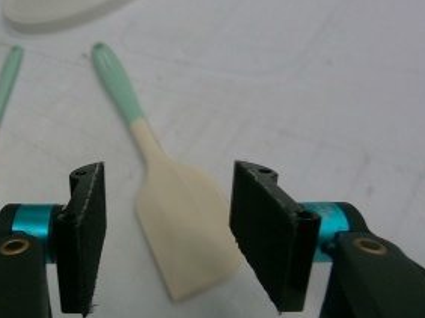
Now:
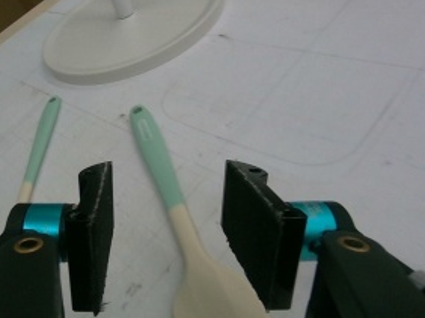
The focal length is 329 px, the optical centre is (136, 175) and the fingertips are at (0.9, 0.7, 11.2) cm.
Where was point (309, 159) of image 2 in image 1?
[260, 68]
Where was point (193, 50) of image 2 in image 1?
out of view
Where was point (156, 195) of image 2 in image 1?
[119, 116]
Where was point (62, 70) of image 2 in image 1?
[24, 20]
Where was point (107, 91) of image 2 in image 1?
[69, 35]
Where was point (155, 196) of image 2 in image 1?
[118, 117]
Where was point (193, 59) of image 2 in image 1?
out of view
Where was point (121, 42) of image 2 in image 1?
out of view
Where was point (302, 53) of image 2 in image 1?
out of view
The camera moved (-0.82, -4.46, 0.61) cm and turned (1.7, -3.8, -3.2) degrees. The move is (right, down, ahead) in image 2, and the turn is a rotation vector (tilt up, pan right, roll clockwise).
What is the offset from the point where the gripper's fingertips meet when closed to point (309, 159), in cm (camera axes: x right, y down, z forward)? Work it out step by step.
Same point in image 1: (260, 68)
Lens distortion: small
With the camera's turn undone = (260, 68) rotated by (-1.7, 3.8, 3.2) degrees = (290, 84)
Shift in y = 84 - 159 = -75 px
Pixels from centre = 84 - 175 = -91 px
Depth = (focal length * move down - pixels from centre * move ahead) / shift = (329 * (-4.46) - (-91) * 0.61) / (-75) = (-1467.34 - (-55.51)) / (-75) = -1411.83 / (-75) = 18.8 cm
Right of the camera = (x - centre x) * depth / focal length = (309 - 136) * 18.8 / 329 = 9.9 cm
Down from the camera = (y - centre y) * depth / focal length = (159 - 175) * 18.8 / 329 = -0.9 cm
From the fingertips = (right, down, depth) - fingertips = (9.9, -0.9, 18.8) - (0.9, 0.7, 11.2) = (9.0, -1.6, 7.6) cm
Would the fingertips close on that exact spot? no
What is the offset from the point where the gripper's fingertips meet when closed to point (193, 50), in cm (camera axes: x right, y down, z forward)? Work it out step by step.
Same point in image 1: out of view, so can't triangulate
Depth by eye: about 29.3 cm
Right of the camera = (x - centre x) * depth / focal length = (193 - 136) * 29.3 / 329 = 5.1 cm
Down from the camera = (y - centre y) * depth / focal length = (50 - 175) * 29.3 / 329 = -11.1 cm
From the fingertips = (right, down, depth) - fingertips = (5.1, -11.1, 29.3) - (0.9, 0.7, 11.2) = (4.2, -11.8, 18.1) cm
Would the fingertips close on that exact spot? no
